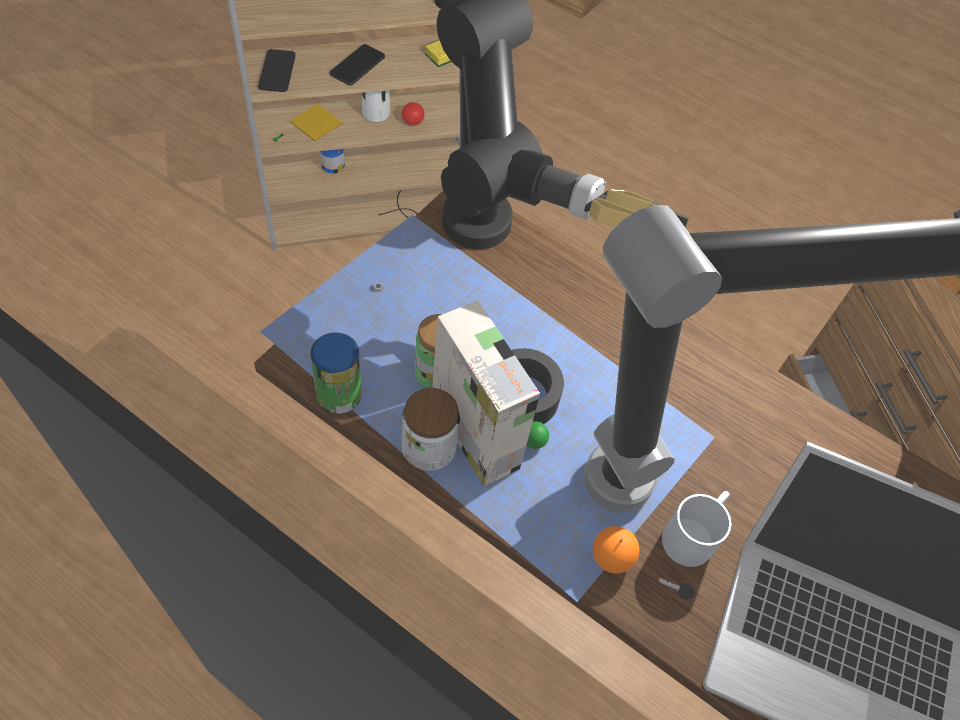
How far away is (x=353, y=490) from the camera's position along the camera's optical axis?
223.6 centimetres

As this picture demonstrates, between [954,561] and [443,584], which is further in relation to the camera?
[443,584]

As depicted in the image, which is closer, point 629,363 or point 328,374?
point 629,363

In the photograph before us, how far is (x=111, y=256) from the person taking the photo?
256.9 centimetres

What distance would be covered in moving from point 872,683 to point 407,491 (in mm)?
1301

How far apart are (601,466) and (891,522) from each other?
14.84 inches

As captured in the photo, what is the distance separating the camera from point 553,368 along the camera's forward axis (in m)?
1.324

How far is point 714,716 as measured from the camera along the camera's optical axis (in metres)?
2.009

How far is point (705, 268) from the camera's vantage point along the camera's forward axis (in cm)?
77.6

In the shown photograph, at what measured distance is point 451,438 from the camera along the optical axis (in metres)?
1.209

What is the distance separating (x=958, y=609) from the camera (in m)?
1.165

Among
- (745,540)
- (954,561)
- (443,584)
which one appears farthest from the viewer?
(443,584)

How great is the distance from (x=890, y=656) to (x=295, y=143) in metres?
1.836

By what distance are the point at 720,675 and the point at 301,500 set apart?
4.303 ft

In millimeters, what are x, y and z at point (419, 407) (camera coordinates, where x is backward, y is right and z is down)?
(-1198, -81, 64)

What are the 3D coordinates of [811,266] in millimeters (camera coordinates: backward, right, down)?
(-835, 310, -88)

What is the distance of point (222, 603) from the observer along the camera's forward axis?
3.471ft

